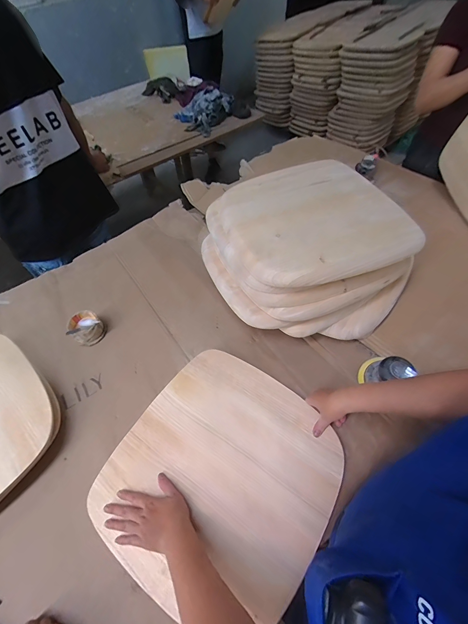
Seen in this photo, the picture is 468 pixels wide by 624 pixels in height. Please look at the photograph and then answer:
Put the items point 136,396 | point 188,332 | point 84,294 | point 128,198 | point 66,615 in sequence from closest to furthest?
1. point 66,615
2. point 136,396
3. point 188,332
4. point 84,294
5. point 128,198

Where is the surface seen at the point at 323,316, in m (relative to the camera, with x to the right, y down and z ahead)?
(0.212, 0.012, 0.701)

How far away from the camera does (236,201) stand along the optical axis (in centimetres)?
76.6

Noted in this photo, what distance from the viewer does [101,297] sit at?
0.923 meters

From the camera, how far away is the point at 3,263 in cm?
205.4

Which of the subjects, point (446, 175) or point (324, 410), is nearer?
point (324, 410)

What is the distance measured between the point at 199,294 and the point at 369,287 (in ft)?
1.483

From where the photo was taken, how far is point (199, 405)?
0.671 m

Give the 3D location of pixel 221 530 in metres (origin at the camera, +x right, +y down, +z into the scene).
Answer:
(-0.023, 0.403, 0.545)

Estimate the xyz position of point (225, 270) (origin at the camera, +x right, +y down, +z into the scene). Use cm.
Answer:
(-2.2, -10.9, 78.1)

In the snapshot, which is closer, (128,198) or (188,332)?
(188,332)

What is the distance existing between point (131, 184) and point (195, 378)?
201.0cm

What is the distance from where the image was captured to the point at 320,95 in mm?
2268

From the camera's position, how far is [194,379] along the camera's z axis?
70.5cm

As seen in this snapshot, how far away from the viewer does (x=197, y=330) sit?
0.816 meters

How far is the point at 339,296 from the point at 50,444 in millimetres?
730

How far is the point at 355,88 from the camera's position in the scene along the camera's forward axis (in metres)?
2.064

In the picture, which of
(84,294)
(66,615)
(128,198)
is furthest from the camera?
(128,198)

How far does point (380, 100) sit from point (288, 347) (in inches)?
88.19

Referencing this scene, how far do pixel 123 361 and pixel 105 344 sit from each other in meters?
0.082

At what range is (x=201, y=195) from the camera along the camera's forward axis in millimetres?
1177

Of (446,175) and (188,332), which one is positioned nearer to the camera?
(188,332)

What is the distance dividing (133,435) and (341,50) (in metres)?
2.470
